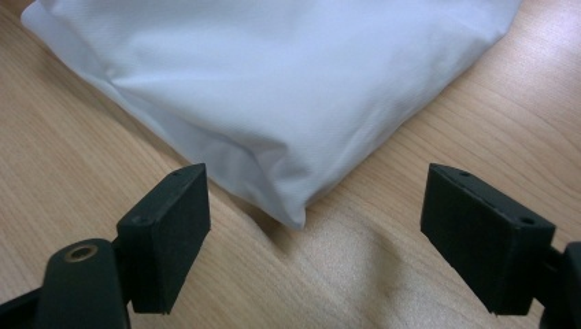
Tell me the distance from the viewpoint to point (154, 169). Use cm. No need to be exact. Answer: 13 centimeters
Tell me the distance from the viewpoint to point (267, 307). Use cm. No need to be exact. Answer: 10 centimeters
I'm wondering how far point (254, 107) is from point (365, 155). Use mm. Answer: 50 millimeters
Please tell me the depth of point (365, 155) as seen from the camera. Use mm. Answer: 119 millimeters
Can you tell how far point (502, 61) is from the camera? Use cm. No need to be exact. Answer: 18 centimeters
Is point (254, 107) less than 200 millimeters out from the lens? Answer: yes
